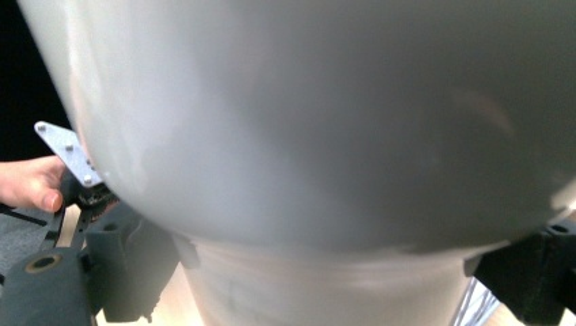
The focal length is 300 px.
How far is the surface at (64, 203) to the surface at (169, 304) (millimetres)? The distance is about 144 millimetres.
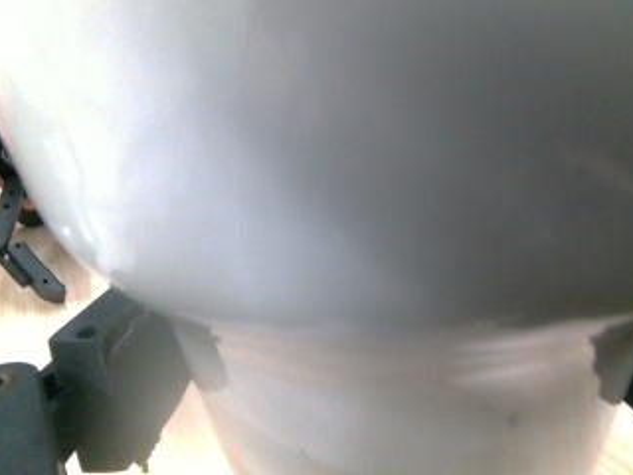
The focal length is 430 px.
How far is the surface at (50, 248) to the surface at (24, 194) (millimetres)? The distance is about 47 millimetres.
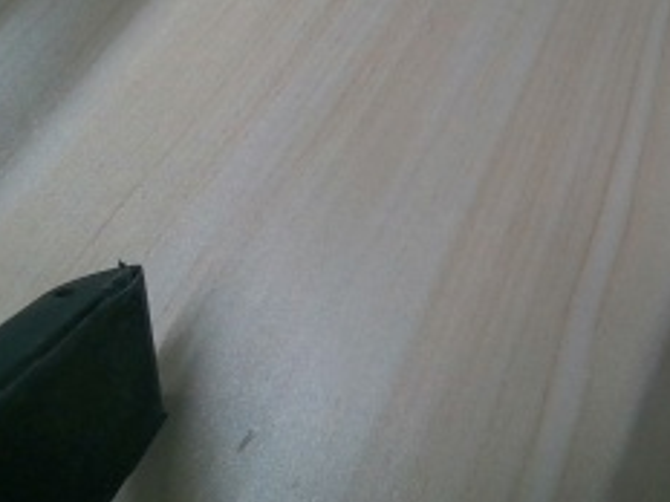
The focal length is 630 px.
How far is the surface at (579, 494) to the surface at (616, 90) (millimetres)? The distance is about 81 millimetres.
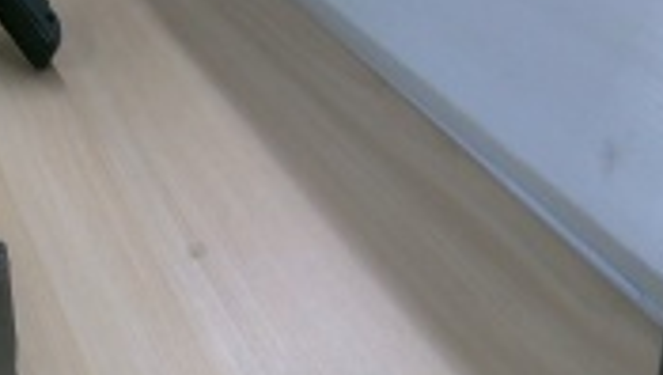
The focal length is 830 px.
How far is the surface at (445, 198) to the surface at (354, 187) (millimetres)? The distance is about 28 millimetres.
